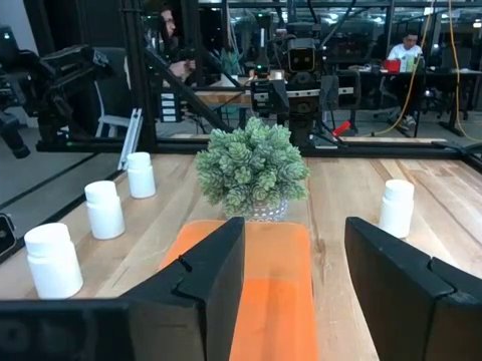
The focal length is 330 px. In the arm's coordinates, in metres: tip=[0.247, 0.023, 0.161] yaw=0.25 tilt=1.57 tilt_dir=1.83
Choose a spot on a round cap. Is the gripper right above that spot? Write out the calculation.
Round cap: at (399, 189)
Going straight down, the gripper lands: below the image
Error right in the image ~ 0.149 m
Error up in the image ~ 0.298 m
Image right, in the arm's axes = (cos(yaw), sin(yaw)) = (cos(0.25), sin(0.25)) = (0.969, 0.247)
Image up, in the arm's axes = (-sin(yaw), cos(yaw)) = (-0.247, 0.969)
Move = error right * image right + error up * image up = 0.149 * (0.969, 0.247) + 0.298 * (-0.247, 0.969) = (0.071, 0.326) m
New position = tip + move = (0.247, 0.023) + (0.071, 0.326) = (0.318, 0.349) m
Distance to move = sqrt(0.071**2 + 0.326**2) = 0.334 m
Lined up (within 0.02 m)? 0.334 >= 0.02, so no
